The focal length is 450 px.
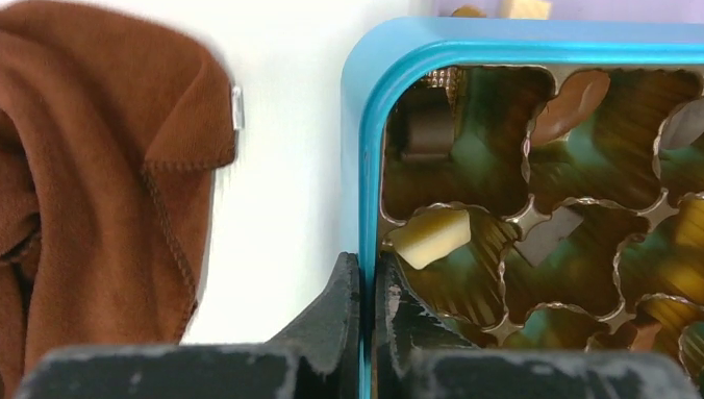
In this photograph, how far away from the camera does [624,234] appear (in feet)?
0.579

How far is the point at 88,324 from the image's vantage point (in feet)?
0.741

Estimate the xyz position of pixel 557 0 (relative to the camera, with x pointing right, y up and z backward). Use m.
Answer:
(0.125, 0.121, -0.267)

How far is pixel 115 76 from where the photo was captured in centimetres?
24.3

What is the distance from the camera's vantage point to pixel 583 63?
101mm

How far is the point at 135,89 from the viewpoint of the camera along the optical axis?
0.245m

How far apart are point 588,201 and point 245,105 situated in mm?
182

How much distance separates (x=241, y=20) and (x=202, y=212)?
10.7 cm

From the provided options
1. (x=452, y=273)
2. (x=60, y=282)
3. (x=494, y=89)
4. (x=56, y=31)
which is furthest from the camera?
(x=56, y=31)

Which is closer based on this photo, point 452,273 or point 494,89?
point 494,89

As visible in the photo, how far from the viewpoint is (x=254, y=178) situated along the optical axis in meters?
0.258

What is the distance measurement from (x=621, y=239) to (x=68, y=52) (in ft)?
0.897

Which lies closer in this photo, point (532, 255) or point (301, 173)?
point (532, 255)

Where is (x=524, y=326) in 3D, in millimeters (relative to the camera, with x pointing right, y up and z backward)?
(69, -51, -176)

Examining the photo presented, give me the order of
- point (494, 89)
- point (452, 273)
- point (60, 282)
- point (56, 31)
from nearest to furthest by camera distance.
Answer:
point (494, 89), point (452, 273), point (60, 282), point (56, 31)

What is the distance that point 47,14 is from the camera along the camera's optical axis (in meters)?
0.230

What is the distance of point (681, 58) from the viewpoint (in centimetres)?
10.2

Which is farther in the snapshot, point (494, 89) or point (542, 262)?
point (542, 262)

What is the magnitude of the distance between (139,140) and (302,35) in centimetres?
10.5

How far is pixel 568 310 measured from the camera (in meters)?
0.185

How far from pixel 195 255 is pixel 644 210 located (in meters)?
0.214

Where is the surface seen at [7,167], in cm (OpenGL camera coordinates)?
(-14.7, 1.4, -20.0)

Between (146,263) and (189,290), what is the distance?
25 millimetres
